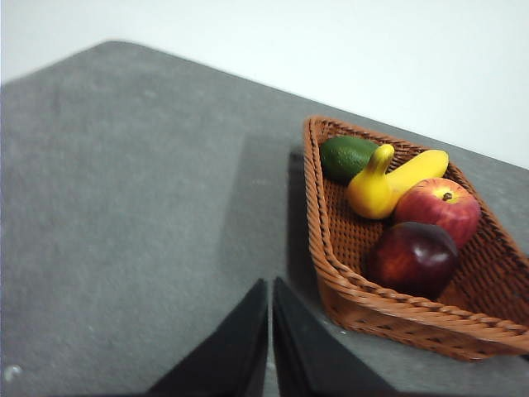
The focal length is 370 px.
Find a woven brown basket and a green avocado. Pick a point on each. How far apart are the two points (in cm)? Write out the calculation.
Woven brown basket: at (331, 256), depth ≈ 23.5 cm
Green avocado: at (348, 157), depth ≈ 41.3 cm
Difference across the image ≈ 9.5 cm
Depth difference = 41.3 - 23.5 = 17.8 cm
Straight-line distance = √(difference across the image² + depth difference²) = √(9.5² + 17.8²) = 20.2 cm
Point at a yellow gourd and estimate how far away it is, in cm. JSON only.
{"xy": [373, 186], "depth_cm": 33.0}
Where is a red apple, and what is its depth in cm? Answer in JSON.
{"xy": [438, 208], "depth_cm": 32.7}
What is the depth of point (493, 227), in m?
0.354
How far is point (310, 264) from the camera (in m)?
0.322
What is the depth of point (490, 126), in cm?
73.6
